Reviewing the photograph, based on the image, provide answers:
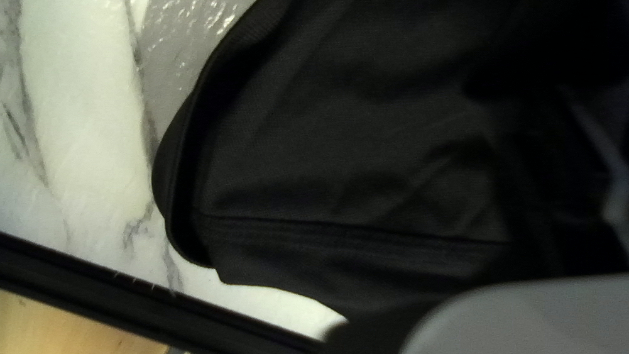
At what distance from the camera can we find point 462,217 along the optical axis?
0.709ft

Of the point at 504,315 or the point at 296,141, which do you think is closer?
the point at 504,315

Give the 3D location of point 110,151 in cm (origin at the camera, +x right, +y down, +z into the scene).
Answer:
(-7.8, -1.0, 26.0)

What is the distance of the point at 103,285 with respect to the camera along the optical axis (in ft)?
0.997

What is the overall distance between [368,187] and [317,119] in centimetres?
2.9

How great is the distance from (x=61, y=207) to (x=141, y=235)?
3.5 cm

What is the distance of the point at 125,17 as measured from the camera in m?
0.219

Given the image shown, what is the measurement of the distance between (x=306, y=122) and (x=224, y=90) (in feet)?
0.086

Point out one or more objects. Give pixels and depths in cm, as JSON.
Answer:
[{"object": "t-shirt", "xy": [355, 131], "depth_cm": 20.1}]

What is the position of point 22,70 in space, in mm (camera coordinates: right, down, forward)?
(-103, -38, 237)

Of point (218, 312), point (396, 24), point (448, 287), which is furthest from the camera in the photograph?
point (218, 312)

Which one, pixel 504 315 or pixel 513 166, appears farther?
pixel 513 166

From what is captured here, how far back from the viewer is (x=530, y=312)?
2.96 inches

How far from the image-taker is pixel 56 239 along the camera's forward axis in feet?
0.973

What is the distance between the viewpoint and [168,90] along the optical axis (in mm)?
238

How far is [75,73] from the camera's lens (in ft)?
0.776

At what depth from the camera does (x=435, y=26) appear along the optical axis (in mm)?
185
